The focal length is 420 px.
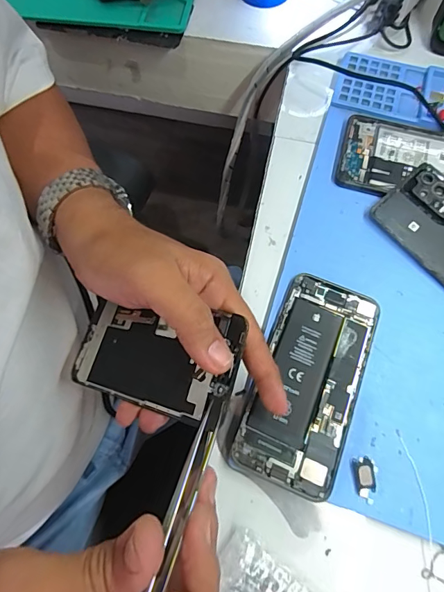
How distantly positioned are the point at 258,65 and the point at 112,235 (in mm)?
293

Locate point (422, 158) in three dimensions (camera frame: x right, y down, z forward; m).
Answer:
(0.169, -0.117, 0.330)

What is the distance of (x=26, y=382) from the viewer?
314mm

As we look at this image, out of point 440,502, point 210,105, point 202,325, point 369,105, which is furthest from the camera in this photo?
point 210,105

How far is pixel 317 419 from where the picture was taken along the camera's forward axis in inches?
11.52

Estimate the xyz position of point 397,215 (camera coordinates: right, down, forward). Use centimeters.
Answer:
(14.0, -6.6, 32.1)

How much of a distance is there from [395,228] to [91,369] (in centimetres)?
24.8

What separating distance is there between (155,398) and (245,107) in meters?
0.32

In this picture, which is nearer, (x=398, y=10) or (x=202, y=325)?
(x=202, y=325)

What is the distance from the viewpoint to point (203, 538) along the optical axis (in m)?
0.19

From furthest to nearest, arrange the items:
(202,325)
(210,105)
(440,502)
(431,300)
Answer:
(210,105) → (431,300) → (440,502) → (202,325)

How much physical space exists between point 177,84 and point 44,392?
0.37m

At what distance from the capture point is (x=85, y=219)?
0.26 m

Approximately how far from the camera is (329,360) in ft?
0.98

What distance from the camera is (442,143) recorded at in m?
0.34

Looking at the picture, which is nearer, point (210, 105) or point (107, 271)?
point (107, 271)

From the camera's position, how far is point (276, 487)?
0.29 m

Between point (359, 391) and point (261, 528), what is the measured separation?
4.13 inches

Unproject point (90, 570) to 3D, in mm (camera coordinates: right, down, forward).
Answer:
(-51, 104, 186)

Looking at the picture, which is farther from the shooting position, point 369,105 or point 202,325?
point 369,105

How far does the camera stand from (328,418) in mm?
292

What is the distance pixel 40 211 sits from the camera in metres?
0.28

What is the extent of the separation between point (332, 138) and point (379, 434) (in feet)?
0.78
